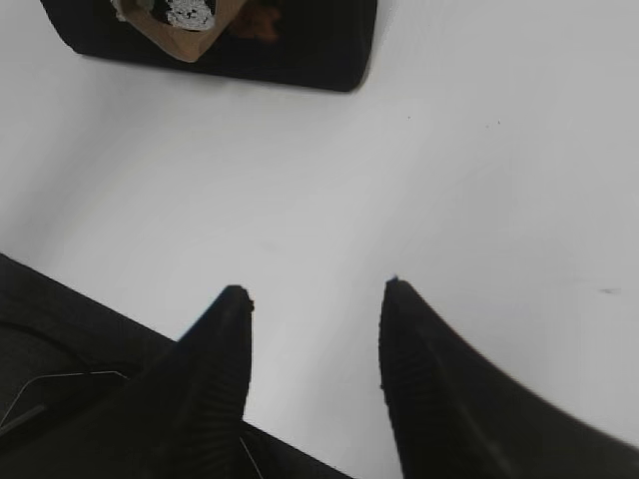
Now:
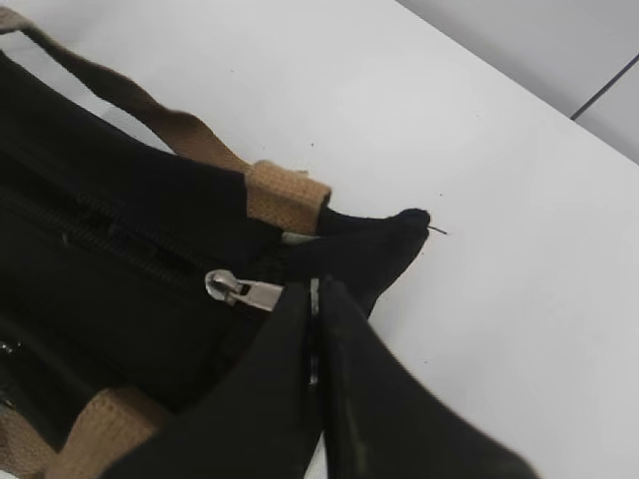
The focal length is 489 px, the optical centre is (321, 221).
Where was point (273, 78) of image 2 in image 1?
out of view
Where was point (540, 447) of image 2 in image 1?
[527, 67]
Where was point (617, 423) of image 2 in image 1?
[582, 42]
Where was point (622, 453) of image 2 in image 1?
[591, 59]
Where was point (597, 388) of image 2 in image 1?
[562, 25]
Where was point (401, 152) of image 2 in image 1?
out of view
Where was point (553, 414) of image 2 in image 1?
[532, 46]
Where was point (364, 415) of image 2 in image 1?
on the gripper
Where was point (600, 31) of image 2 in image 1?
out of view
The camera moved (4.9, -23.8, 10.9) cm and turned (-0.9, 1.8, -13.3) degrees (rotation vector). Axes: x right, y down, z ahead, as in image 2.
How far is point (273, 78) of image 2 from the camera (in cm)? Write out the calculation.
In image 1: out of view, so can't triangulate
Depth ≈ 38.7 cm
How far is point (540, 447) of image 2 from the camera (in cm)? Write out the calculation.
In image 1: (527, 67)
Lens distortion: small
Corrected for the turn = (527, 67) rotated by (0.9, -1.8, 13.3) degrees = (540, 110)
Disparity in y = 110 - 447 = -337 px
Pixels from centre = 110 - 221 = -111 px
Depth = (focal length * move down - pixels from centre * move ahead) / disparity = (489 * (-23.8) - (-111) * 10.9) / (-337) = (-11638.2 - (-1209.9)) / (-337) = -10428.3 / (-337) = 30.9 cm
